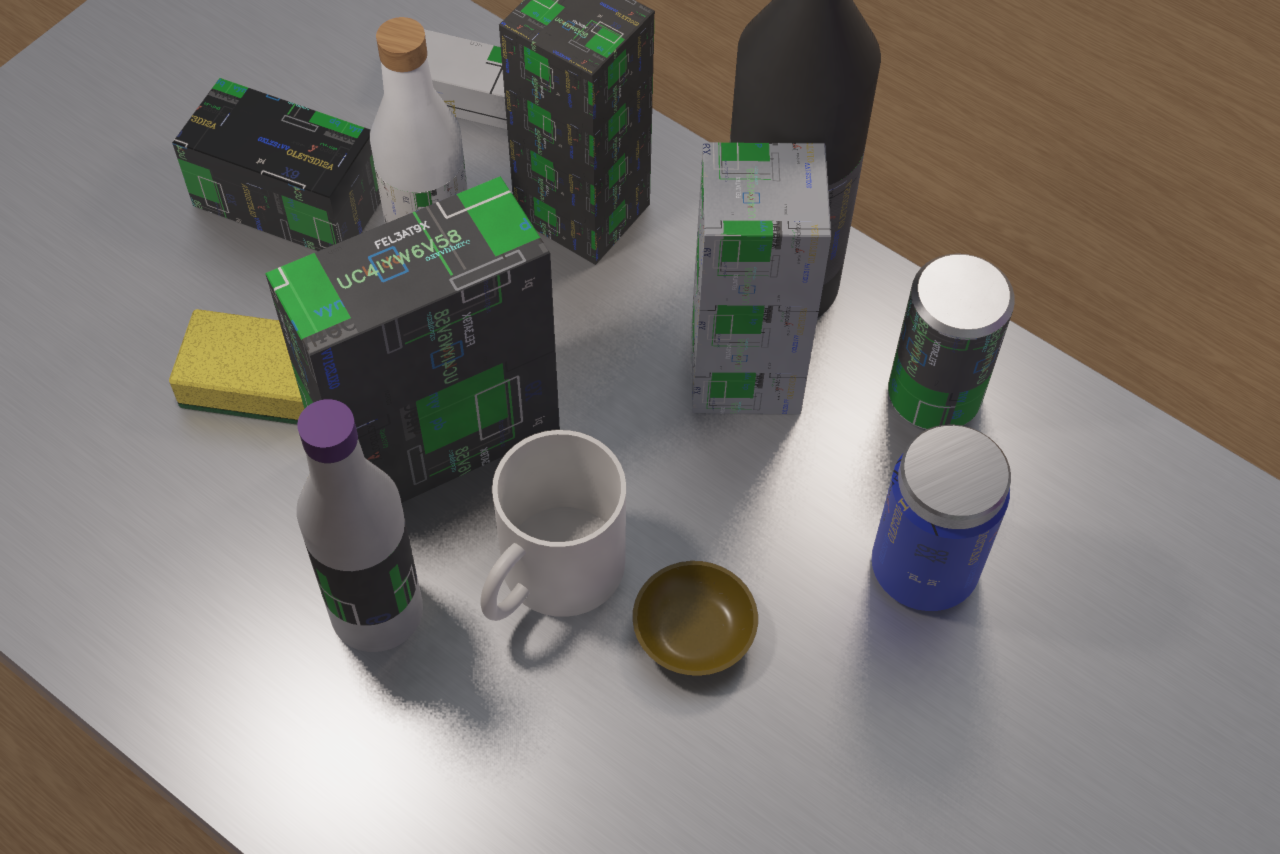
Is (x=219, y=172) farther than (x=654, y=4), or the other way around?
(x=654, y=4)

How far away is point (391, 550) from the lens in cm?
102.8

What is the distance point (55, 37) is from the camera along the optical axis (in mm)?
1391

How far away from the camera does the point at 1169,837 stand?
3.494 ft

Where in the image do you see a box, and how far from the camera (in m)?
(429, 335), 1.040 m

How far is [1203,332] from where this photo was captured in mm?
2370

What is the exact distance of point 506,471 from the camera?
109.2cm

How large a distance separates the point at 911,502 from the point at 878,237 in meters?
1.443

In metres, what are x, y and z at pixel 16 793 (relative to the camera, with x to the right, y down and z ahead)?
(-0.714, 0.420, 2.020)

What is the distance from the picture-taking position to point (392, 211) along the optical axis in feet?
3.928

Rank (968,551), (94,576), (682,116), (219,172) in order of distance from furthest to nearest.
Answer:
(682,116), (219,172), (94,576), (968,551)

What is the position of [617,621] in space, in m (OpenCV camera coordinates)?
(-0.014, 0.125, 1.135)

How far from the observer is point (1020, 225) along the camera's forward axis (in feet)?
8.071

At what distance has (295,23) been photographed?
4.600 ft

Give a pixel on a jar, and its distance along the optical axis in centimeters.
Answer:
(941, 517), 103.6 centimeters

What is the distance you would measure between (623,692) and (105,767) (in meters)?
1.131

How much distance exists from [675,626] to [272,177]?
0.422 meters

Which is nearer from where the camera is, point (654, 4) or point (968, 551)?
point (968, 551)

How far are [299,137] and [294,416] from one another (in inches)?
8.00
